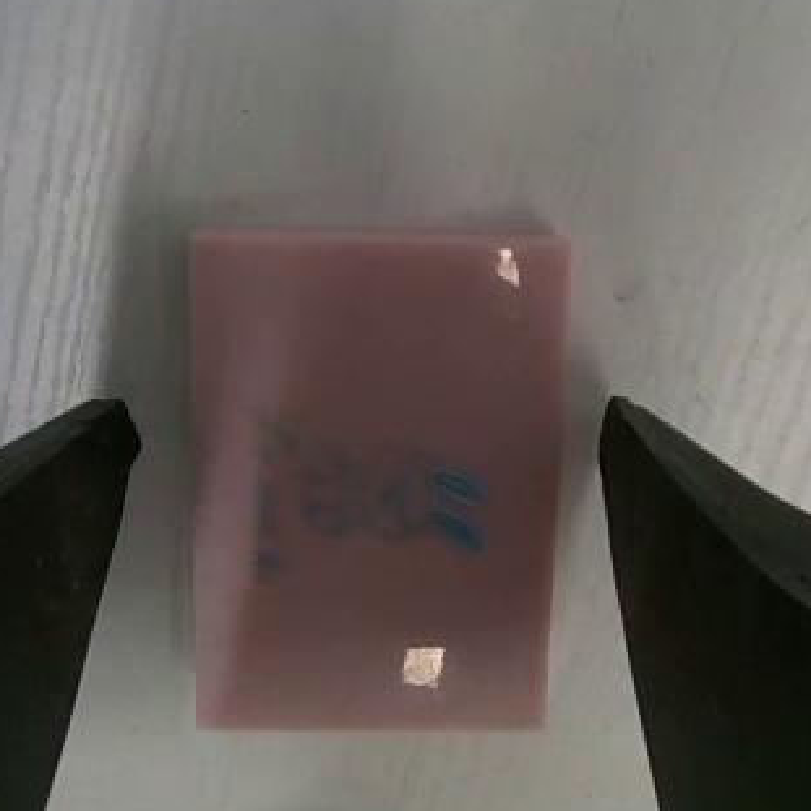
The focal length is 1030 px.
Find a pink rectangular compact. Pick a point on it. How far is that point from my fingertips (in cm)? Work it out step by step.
Where the fingertips would meet: pixel (361, 426), depth ≈ 14.9 cm
Pink rectangular compact: pixel (379, 376), depth ≈ 14.2 cm
Ahead = object depth − fingertip depth = 14.2 − 14.9 = -0.7 cm
Right of the fingertips ≈ 0.3 cm
Down from the fingertips ≈ -0.8 cm
Total distance = √(ahead² + right² + down²) = √((-0.7)² + 0.3² + (-0.8)²) = 1.1 cm
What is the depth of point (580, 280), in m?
0.148
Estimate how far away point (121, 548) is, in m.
0.154
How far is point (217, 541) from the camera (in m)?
0.147
